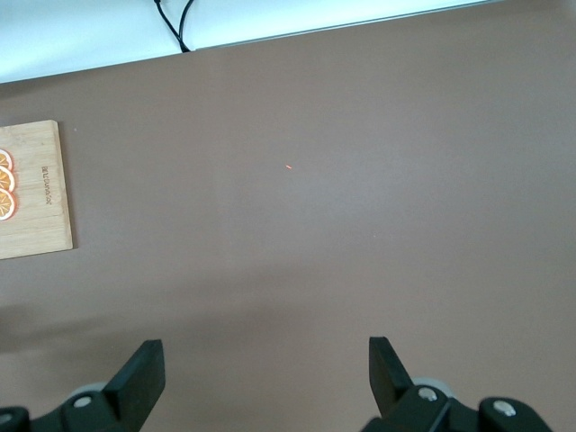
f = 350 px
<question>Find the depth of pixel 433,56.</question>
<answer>About 0.62 m.</answer>
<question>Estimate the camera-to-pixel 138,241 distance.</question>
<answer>About 0.63 m.</answer>
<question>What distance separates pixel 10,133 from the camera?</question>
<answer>About 0.63 m.</answer>
